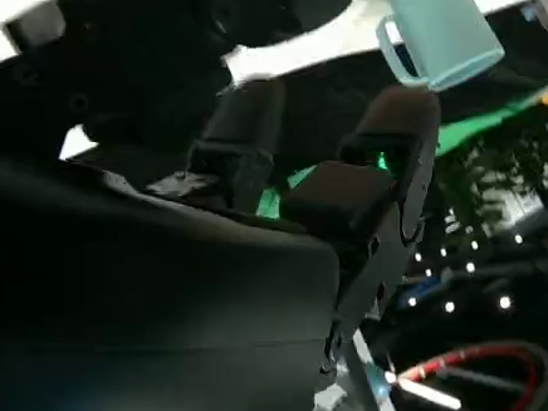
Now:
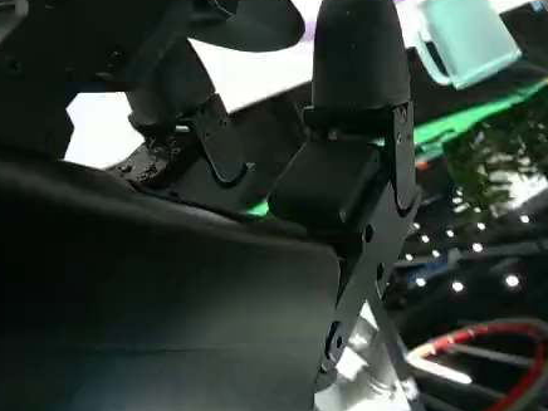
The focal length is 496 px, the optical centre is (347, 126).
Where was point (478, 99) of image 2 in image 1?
[464, 112]
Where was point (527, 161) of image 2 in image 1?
[520, 180]
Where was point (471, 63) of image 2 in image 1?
[446, 63]
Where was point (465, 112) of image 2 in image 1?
[452, 125]
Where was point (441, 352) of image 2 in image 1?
[431, 375]
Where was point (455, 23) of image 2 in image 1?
[426, 14]
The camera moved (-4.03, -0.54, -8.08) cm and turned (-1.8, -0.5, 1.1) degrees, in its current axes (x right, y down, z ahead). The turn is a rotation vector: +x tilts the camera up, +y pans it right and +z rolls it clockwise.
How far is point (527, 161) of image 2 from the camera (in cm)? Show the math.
Same point in image 1: (520, 180)
Lens distortion: small
With the camera's turn undone = (520, 180) rotated by (1.8, 0.5, -1.1) degrees = (525, 161)
Disparity in x = 525 - 527 = -2 px, too small to triangulate
Depth by eye ≈ 412.3 cm
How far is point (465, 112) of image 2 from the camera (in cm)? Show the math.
Same point in image 1: (452, 125)
Lens distortion: small
With the camera's turn undone = (452, 125) rotated by (1.8, 0.5, -1.1) degrees = (456, 107)
Disparity in x = 456 - 465 = -9 px, too small to triangulate
Depth by eye ≈ 109.5 cm
